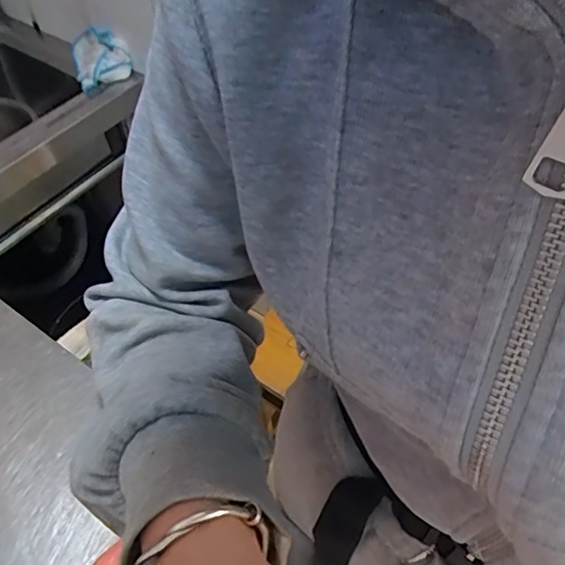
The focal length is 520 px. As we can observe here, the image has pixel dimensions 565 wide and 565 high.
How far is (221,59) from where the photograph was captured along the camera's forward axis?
192mm

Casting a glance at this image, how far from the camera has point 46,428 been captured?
1.822 feet

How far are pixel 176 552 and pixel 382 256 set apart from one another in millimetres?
123

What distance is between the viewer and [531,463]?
139 mm

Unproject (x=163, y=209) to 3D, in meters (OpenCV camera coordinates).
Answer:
(-0.065, -0.040, 0.286)

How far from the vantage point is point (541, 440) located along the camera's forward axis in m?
0.138

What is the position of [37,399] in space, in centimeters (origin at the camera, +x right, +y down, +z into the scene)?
(-27.1, 13.0, 57.7)

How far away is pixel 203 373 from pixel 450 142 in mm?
167

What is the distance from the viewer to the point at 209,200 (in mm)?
269

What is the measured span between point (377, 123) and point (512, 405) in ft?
0.330

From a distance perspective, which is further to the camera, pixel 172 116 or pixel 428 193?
pixel 172 116

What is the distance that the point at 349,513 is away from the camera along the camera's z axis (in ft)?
1.080

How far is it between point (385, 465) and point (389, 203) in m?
0.166

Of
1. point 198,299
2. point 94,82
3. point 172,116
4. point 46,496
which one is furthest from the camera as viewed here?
point 94,82

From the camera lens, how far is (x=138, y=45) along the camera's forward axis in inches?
39.43

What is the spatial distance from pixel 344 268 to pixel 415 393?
0.174 feet

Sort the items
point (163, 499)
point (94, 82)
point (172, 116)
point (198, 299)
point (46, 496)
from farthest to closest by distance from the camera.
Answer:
point (94, 82)
point (46, 496)
point (198, 299)
point (172, 116)
point (163, 499)

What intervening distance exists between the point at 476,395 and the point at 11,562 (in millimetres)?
496

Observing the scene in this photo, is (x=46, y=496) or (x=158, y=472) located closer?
(x=158, y=472)

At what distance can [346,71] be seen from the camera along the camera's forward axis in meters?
0.177

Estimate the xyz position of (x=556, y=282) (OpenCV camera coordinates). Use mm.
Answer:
(70, 0, 133)

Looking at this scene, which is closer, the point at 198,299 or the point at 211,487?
the point at 211,487

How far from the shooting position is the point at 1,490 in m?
0.517
